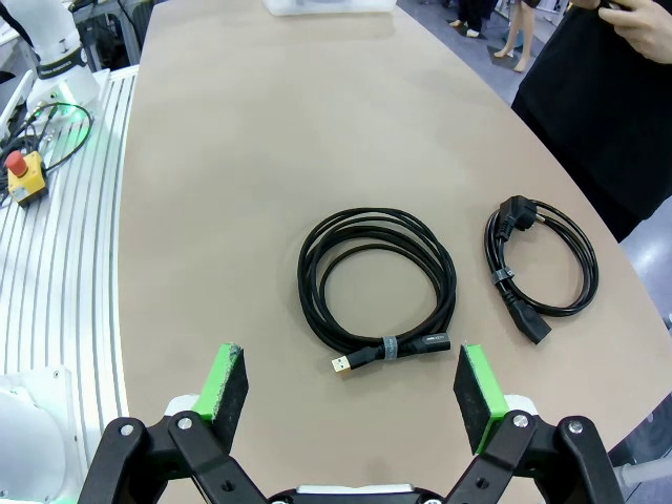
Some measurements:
**Question:** Is the yellow emergency-stop box at column 27, row 173 set back farther from the camera than the chunky dark plug at column 517, row 213? True or false?
**Answer:** true

**Question:** What distance separates the yellow emergency-stop box at column 27, row 173 from the chunky dark plug at column 517, row 213 (cm)?
**Answer:** roughly 80.2 cm

**Question:** Calculate the distance from the surface at column 595, row 351 to the silver-tipped plug at column 364, row 357. (Unit: cm)
**Answer:** roughly 25.7 cm

**Question:** Estimate the distance between the camera and the silver-tipped plug at column 364, row 357. (Unit: cm)
**Answer:** roughly 30.2 cm

**Question:** Say the depth of the surface at column 407, row 411. (Unit: cm)
**Answer:** roughly 29.8 cm

**Question:** Check whether the distance from the camera to the surface at column 138, row 181 is below 80 cm. True or false?
**Answer:** true

**Question:** How far away from the viewer does the surface at column 595, row 351 sit (cm)?
**Answer:** roughly 33.5 cm

**Question:** distance camera the surface at column 386, row 14
(Unit: cm)
**Answer:** roughly 74.6 cm

